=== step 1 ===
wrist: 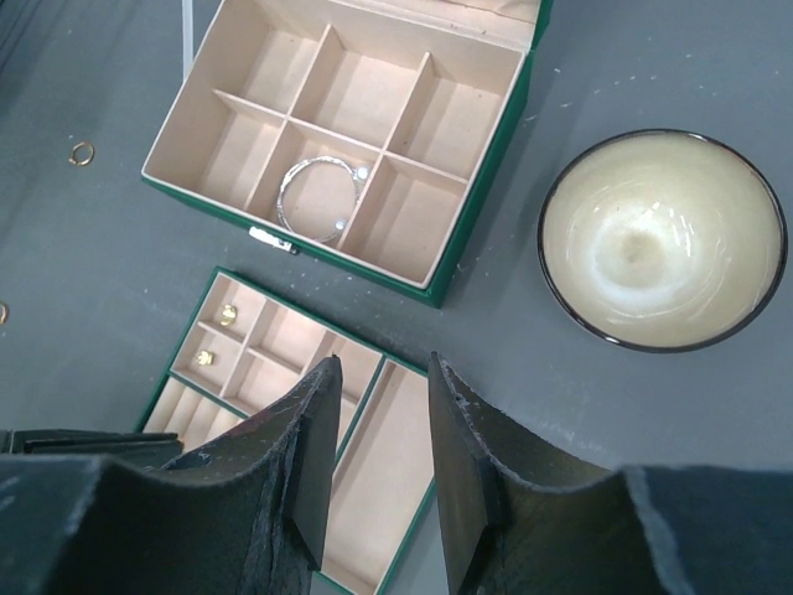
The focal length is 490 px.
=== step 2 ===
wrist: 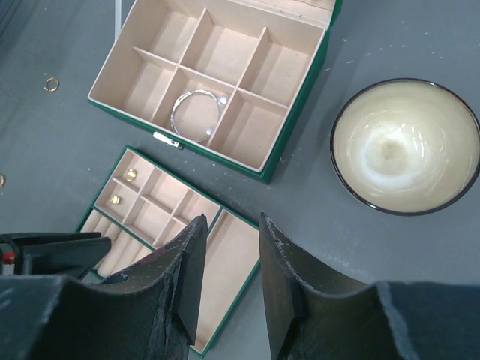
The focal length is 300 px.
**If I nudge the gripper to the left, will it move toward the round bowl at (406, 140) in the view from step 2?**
nope

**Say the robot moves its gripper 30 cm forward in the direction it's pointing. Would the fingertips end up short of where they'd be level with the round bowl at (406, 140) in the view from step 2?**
nope

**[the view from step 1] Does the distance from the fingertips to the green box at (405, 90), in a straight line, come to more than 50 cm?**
nope

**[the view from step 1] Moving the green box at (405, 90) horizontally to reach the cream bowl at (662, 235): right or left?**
right

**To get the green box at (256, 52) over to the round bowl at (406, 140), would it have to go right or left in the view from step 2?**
right

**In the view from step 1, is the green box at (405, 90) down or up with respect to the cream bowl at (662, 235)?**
up

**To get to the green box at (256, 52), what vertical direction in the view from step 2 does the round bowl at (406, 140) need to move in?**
up

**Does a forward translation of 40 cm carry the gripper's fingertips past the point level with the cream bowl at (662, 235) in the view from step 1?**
yep

